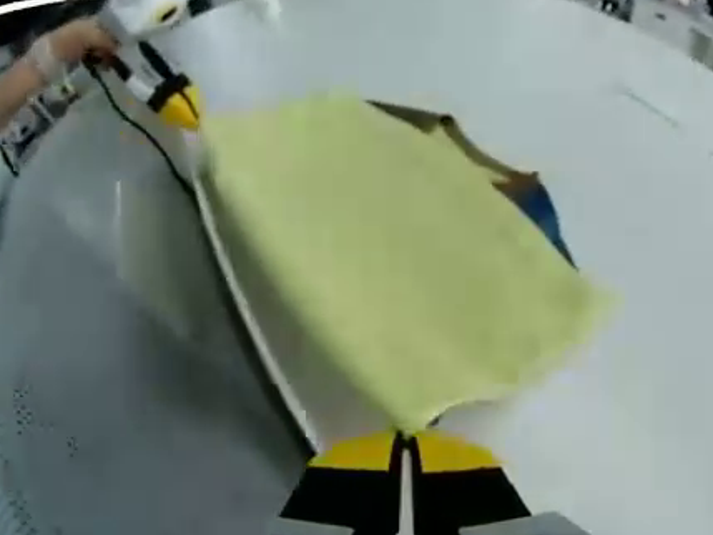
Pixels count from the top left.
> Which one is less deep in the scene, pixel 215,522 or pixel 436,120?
Pixel 215,522
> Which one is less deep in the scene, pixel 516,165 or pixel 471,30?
Pixel 516,165
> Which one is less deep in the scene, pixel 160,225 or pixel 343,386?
Pixel 343,386
